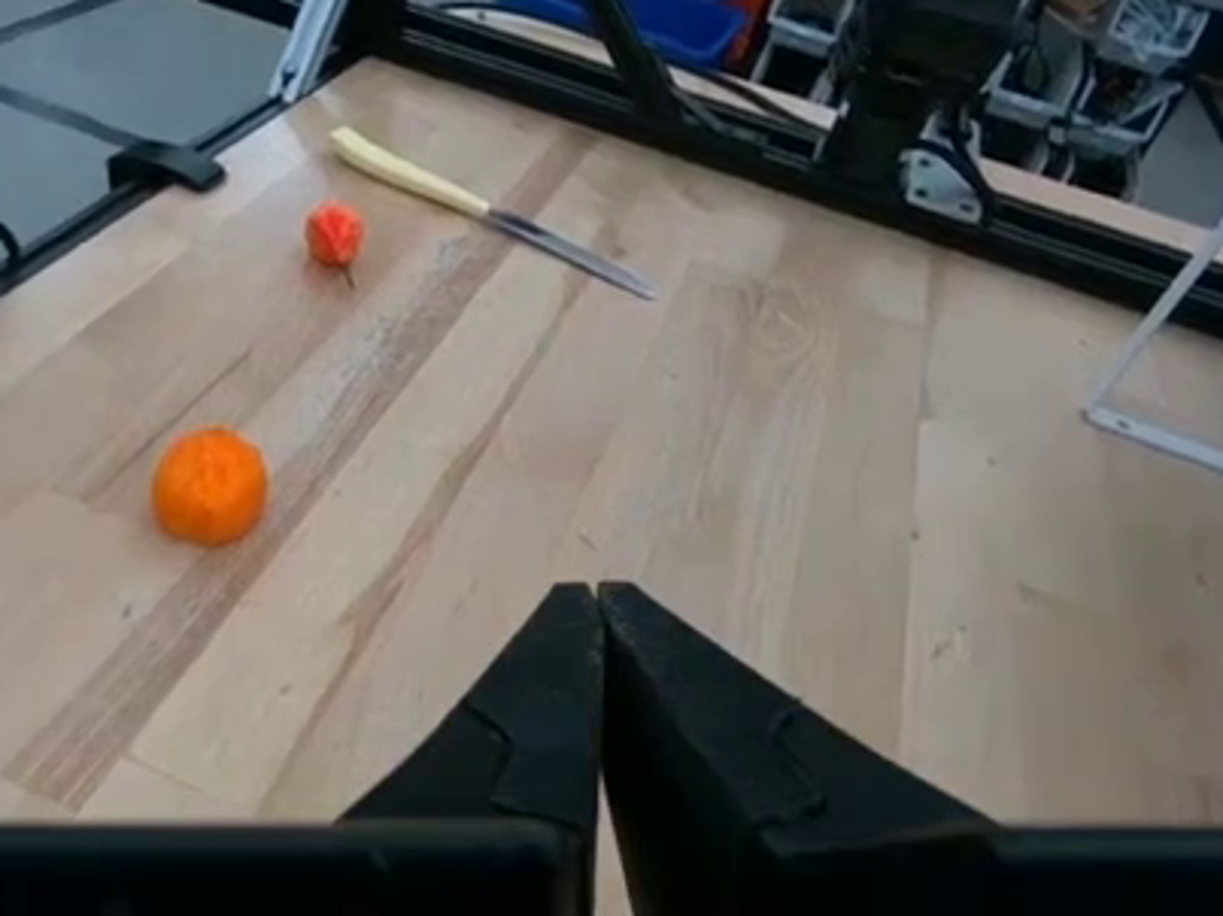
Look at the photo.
Which sits closer to the camera, the handle at (356, 150) or the small orange fruit at (207, 480), in this frame?

the small orange fruit

Am I right that the small orange fruit at (207, 480) is wider than 0.91 inches? Return a boolean.

true

The handle at (356, 150) and the small orange fruit at (207, 480): distance?

about 11.9 inches

